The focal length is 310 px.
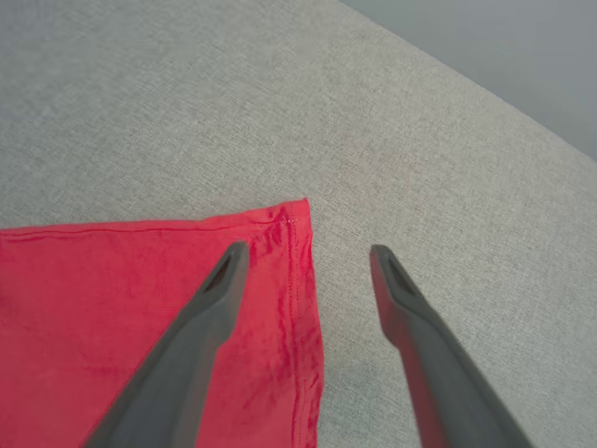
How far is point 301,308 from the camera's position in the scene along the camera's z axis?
0.645 ft

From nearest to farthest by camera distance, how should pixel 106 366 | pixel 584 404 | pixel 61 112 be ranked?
pixel 106 366, pixel 61 112, pixel 584 404

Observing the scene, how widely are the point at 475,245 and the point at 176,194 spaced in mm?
221

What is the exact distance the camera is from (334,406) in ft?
0.64

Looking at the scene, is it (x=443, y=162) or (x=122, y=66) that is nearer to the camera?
(x=122, y=66)

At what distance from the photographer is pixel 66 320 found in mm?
176

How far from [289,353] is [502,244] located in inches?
7.22

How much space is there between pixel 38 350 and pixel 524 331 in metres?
0.33

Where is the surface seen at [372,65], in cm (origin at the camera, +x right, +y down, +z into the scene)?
(6.2, -13.5, 25.7)

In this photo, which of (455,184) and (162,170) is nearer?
(162,170)

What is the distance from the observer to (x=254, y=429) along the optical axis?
7.07 inches

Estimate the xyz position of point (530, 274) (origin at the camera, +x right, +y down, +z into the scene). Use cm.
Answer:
(18.2, 3.9, 23.7)

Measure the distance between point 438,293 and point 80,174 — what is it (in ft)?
0.84

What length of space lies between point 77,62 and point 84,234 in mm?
125

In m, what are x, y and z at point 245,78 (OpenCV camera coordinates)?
(-0.040, -0.109, 0.227)

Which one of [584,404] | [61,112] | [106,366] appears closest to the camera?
[106,366]

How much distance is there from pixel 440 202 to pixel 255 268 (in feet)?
0.49

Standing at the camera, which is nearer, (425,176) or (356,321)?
(356,321)

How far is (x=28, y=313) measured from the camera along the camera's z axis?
17.3cm

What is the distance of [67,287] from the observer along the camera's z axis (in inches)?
7.06

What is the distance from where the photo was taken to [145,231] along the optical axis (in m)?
0.19

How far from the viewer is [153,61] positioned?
0.711ft

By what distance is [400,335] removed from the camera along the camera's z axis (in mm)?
79
